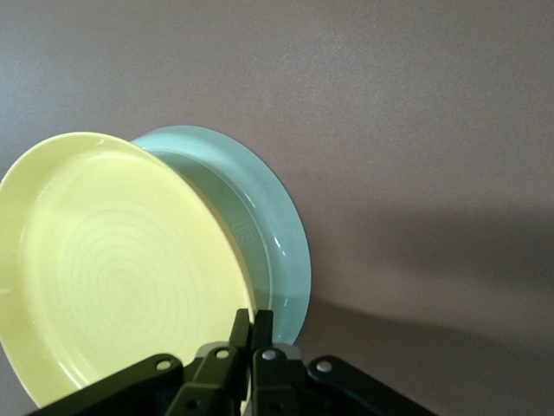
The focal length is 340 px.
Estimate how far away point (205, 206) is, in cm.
15.1
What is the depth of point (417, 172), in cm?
16.5
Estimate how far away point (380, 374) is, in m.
0.187
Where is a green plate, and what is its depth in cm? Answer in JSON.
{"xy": [260, 225], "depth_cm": 19.5}
